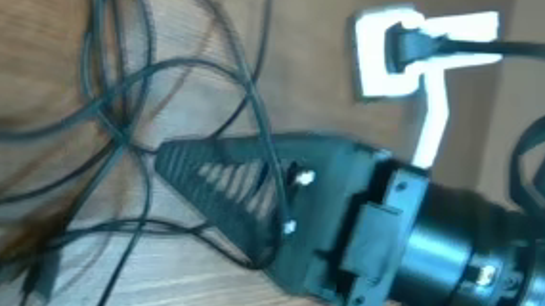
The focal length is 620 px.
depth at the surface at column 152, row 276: 0.348 m
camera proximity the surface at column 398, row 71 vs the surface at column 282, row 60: The surface at column 398, row 71
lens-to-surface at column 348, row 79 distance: 0.511 m
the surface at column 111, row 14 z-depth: 0.287 m
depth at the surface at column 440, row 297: 0.264 m
